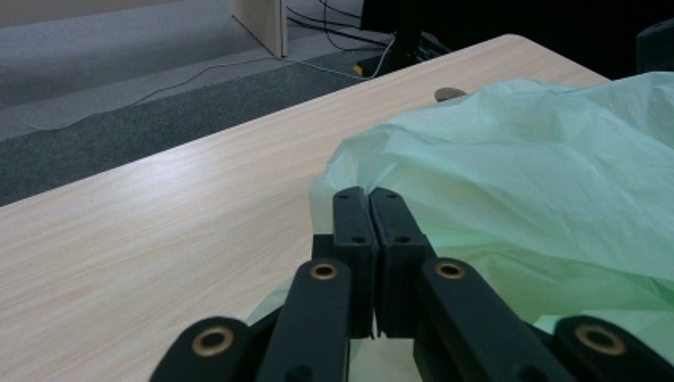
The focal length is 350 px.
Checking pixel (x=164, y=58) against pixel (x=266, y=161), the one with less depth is pixel (x=266, y=161).
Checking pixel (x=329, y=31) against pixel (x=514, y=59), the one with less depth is pixel (x=514, y=59).
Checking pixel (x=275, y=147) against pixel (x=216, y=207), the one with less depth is pixel (x=216, y=207).
